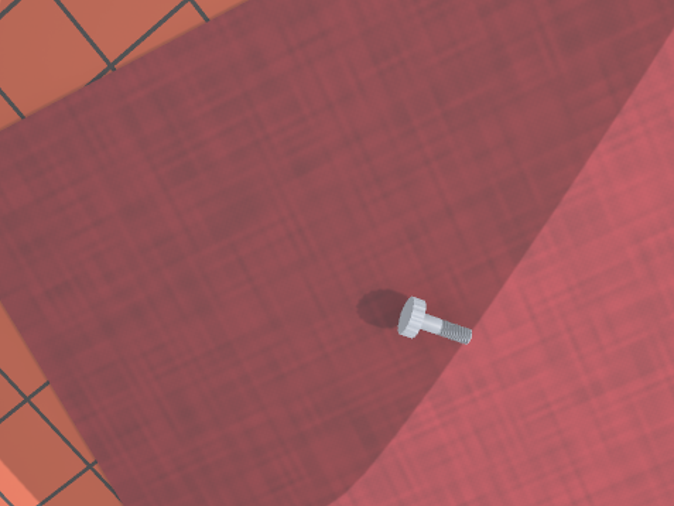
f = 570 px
Estimate the distance between the camera and the bolt at [430, 322].
Looks like 207 mm.
does the surface at [556, 12] sit further than 390 mm away from the lens
Yes or no?
no
What is the distance between the camera and the surface at [424, 67]?
Approximately 201 mm.
What's the distance to the surface at [337, 502] from the camera position?
Its depth is about 228 mm.
